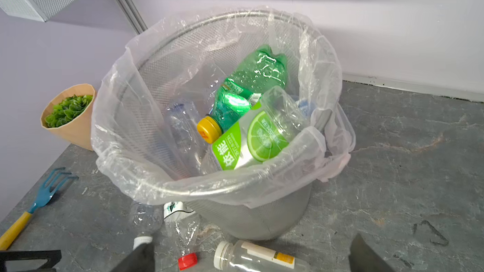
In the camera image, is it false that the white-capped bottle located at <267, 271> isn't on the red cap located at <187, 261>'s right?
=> yes
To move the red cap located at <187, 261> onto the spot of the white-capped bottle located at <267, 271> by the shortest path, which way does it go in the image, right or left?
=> right
